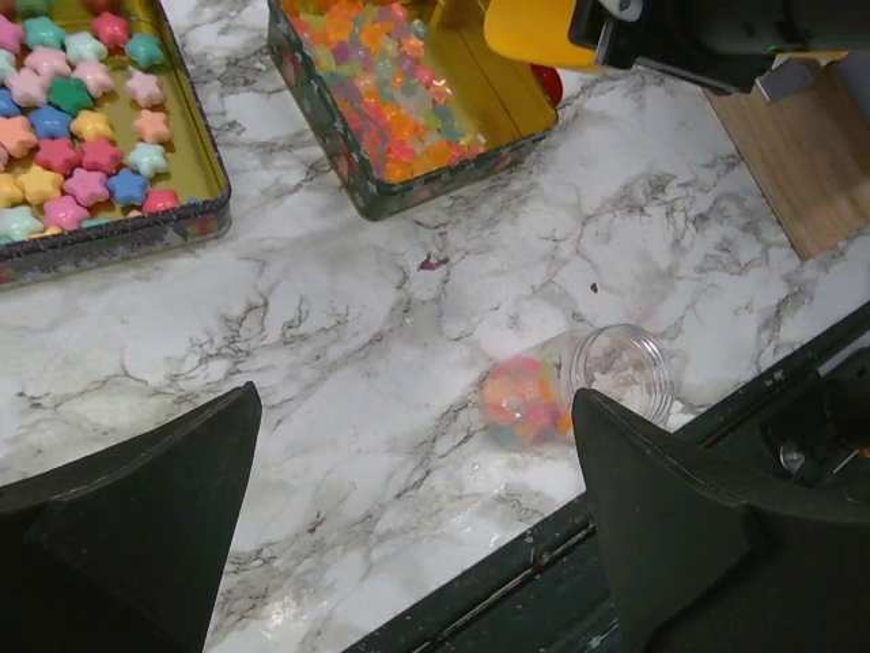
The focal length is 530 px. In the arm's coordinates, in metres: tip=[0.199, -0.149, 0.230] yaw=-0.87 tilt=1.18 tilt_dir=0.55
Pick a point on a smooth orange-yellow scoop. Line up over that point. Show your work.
Smooth orange-yellow scoop: pixel (526, 30)
Where the gripper would land: (317, 452)
Error right in the picture ≈ 0.108 m
Error up in the picture ≈ 0.271 m
Picture right, in the arm's axes = (cos(yaw), sin(yaw)) = (cos(-0.87), sin(-0.87)) = (0.645, -0.764)
Picture up, in the arm's axes = (-sin(yaw), cos(yaw)) = (0.764, 0.645)
Move = error right × picture right + error up × picture up = 0.108 × (0.645, -0.764) + 0.271 × (0.764, 0.645) = (0.277, 0.092) m
New position = tip + move = (0.199, -0.149) + (0.277, 0.092) = (0.476, -0.057) m
Length of the move = √(0.277² + 0.092²) = 0.292 m
Lined up before the move (within 0.02 m)? 0.292 ≥ 0.02, so no
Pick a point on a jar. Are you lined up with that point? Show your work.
Jar: pixel (526, 393)
Where the gripper would land: (317, 452)
Error right in the picture ≈ 0.143 m
Error up in the picture ≈ 0.042 m
Picture right, in the arm's axes = (cos(yaw), sin(yaw)) = (cos(-0.87), sin(-0.87)) = (0.645, -0.764)
Picture up, in the arm's axes = (-sin(yaw), cos(yaw)) = (0.764, 0.645)
Move = error right × picture right + error up × picture up = 0.143 × (0.645, -0.764) + 0.042 × (0.764, 0.645) = (0.124, -0.082) m
New position = tip + move = (0.199, -0.149) + (0.124, -0.082) = (0.323, -0.231) m
Length of the move = √(0.124² + (-0.082)²) = 0.149 m
Lined up (within 0.02 m)? 0.149 ≥ 0.02, so no
